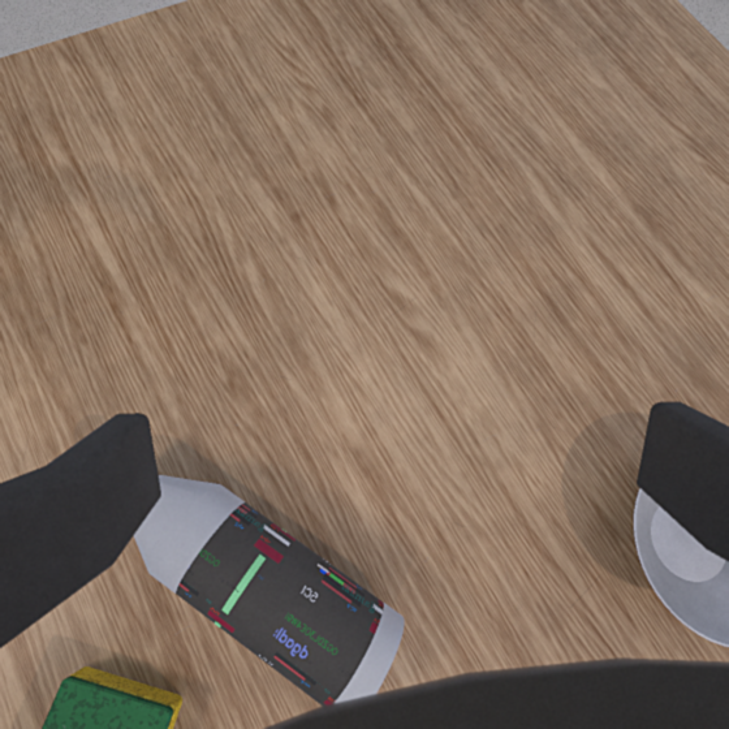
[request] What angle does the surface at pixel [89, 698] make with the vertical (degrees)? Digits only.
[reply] 90
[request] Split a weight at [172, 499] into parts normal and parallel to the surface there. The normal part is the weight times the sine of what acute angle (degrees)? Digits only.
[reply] 54
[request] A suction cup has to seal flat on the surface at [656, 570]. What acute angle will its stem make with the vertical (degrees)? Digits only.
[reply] 44
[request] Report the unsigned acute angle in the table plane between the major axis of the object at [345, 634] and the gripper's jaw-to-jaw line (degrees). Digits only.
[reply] 35
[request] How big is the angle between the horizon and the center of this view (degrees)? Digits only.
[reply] 71
